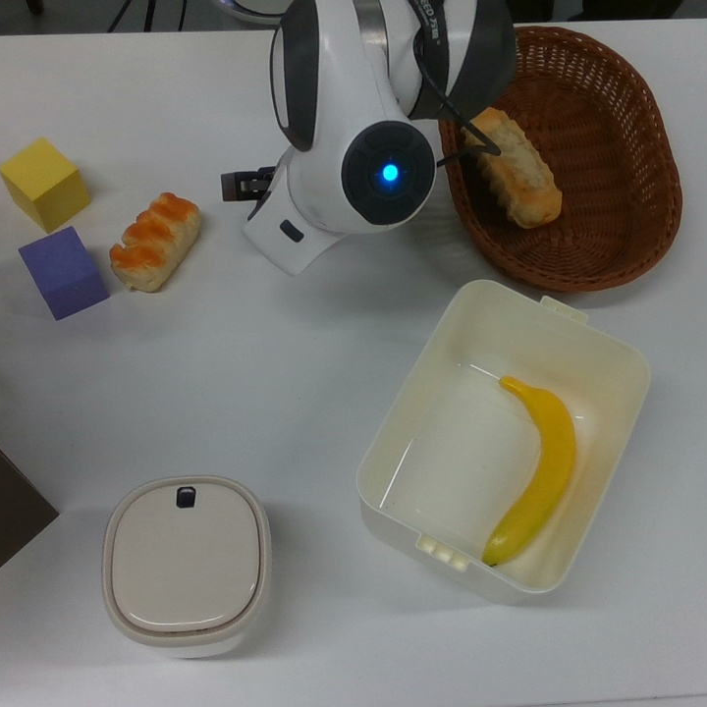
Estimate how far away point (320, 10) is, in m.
0.61
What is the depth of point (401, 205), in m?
0.61
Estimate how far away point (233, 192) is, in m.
0.84
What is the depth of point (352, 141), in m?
0.59
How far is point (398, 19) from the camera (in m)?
0.62
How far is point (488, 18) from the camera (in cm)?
63.6
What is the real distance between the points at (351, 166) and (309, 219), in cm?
13.4
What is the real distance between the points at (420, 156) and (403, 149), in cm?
1.4
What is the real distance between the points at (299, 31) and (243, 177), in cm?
21.9
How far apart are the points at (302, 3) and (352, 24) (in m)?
0.04
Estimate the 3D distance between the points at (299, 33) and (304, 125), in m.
0.06
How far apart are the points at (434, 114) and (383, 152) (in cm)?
9.9
